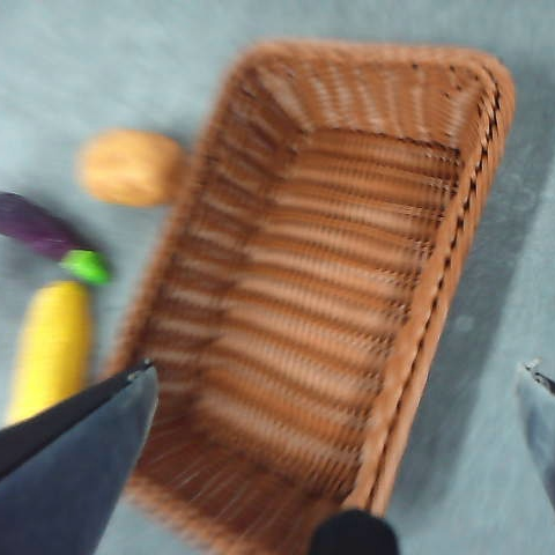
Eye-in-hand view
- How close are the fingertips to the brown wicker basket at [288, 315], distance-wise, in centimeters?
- The brown wicker basket at [288, 315] is 21.9 cm away.
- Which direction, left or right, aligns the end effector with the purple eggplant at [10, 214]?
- Left, no doubt.
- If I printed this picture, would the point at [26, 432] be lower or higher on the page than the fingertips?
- In the picture, the point at [26, 432] appears lower than the fingertips.
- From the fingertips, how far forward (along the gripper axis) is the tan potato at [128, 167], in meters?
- Approximately 0.270 m.
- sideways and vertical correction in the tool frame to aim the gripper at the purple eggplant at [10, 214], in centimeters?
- The in-plane displacement from the gripper axis to the purple eggplant at [10, 214] amounts to 28.3 cm left and 3.9 cm down.
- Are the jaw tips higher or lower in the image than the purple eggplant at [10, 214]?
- The jaw tips are lower in the image.
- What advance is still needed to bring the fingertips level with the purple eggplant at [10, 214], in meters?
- 0.315 m in the pointing direction.
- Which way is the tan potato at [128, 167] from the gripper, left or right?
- The tan potato at [128, 167]? left.
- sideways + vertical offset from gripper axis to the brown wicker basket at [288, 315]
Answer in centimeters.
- Aligning the claw with the brown wicker basket at [288, 315] in the tool frame takes 3.9 cm left and 7.8 cm down.
